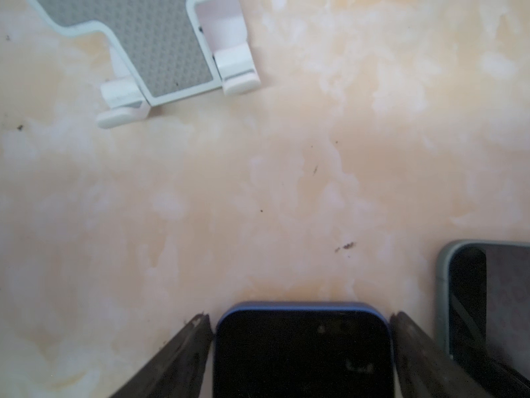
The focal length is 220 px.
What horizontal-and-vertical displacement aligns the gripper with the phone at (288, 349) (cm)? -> 0.3 cm left; 0.3 cm down.
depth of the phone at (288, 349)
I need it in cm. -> 8.9 cm.
